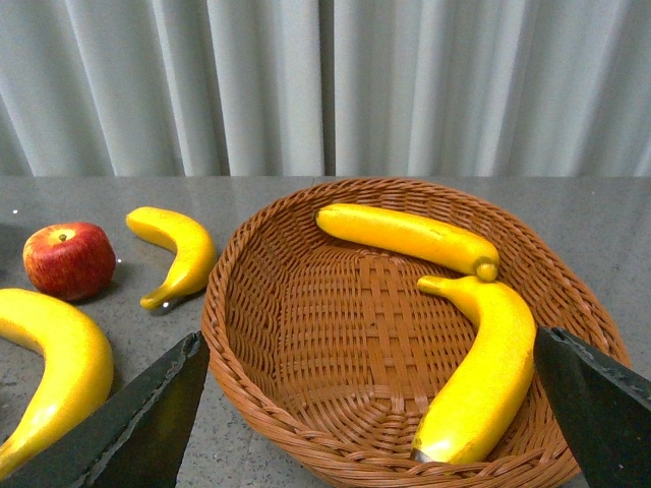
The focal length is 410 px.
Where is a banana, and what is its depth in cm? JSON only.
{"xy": [37, 320], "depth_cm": 29.9}
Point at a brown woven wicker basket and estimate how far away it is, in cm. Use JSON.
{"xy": [333, 355], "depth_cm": 29.6}
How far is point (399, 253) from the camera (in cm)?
40.2
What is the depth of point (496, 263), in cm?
31.6
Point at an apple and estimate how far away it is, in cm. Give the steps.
Location: (68, 258)
Opposite edges: (57, 224), (82, 298)
Apparent size = √((82 - 57)² + (298 - 224)²) = 78 px
Actual size ≈ 7.1 cm
Depth = focal length · actual size / apparent size = 410 · 7.1 / 78 = 37.3 cm
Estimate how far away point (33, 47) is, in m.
0.583
